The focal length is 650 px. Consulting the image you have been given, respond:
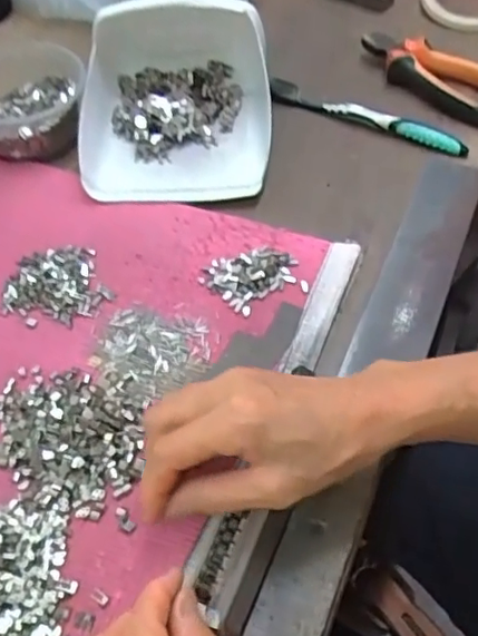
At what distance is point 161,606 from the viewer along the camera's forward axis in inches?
11.29

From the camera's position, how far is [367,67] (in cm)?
62.1

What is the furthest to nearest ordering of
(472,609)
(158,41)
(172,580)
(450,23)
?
(450,23), (158,41), (472,609), (172,580)

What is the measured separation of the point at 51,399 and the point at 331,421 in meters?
0.184

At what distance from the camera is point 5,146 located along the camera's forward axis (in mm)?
544

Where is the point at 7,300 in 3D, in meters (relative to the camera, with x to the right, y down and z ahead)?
(-0.161, -0.012, 0.459)

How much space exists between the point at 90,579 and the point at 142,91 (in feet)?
1.349

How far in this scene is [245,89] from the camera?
0.594m

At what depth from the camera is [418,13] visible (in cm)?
68.2

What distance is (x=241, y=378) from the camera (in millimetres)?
323

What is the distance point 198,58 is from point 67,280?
0.262 metres

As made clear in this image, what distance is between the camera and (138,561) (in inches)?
13.82

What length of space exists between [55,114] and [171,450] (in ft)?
1.102

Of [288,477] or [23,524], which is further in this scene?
[23,524]

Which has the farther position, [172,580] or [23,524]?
[23,524]

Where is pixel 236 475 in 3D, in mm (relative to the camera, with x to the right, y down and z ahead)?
(-1, 77, 321)

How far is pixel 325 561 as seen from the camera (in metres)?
0.356

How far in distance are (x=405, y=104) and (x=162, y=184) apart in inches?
9.38

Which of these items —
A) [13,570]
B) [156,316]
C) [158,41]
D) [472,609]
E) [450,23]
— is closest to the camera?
[13,570]

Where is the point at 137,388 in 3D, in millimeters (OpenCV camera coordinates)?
(-64, 44, 413)

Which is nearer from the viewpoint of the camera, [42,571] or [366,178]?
[42,571]

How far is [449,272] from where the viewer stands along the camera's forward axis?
1.510ft

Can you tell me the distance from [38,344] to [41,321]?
0.019 metres
